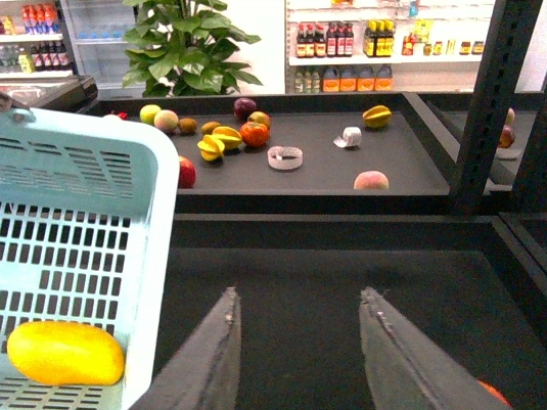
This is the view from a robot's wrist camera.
Could you estimate how far the spot at (89, 88) is from the camera?
Answer: Approx. 62.9 inches.
Find a fruit shelf. Give the pixel, then the depth in inches.
Answer: (319, 175), 42.6 inches
What distance separates the mango at (66, 353) from the camera?
Answer: Approx. 16.5 inches.
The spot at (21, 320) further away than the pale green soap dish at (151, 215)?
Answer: No pale green soap dish in view.
Straight-line distance, the spot at (204, 144) to the spot at (402, 302)?
Answer: Approx. 29.1 inches.
